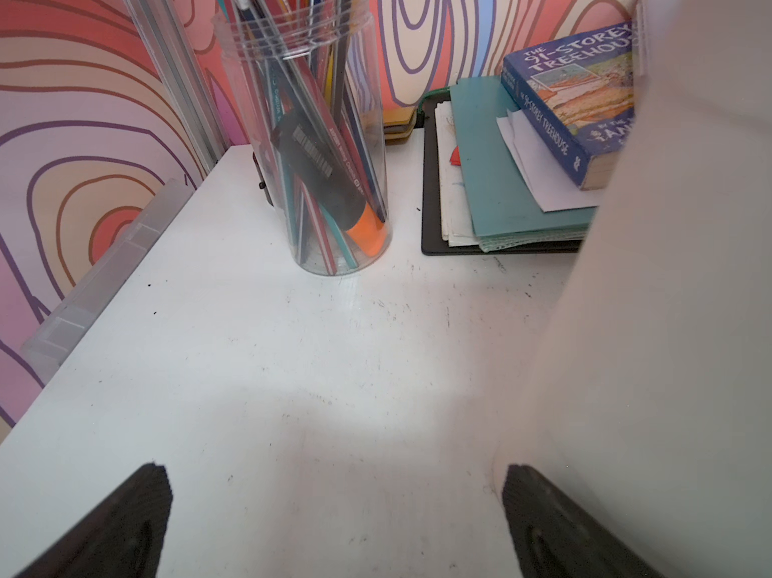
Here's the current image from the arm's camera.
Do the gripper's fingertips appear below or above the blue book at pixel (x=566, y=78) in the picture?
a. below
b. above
a.
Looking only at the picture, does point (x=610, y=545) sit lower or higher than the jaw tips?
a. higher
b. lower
b.
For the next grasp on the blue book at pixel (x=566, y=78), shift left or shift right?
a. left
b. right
b.
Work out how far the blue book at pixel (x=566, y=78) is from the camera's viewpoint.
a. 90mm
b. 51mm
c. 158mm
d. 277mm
d.
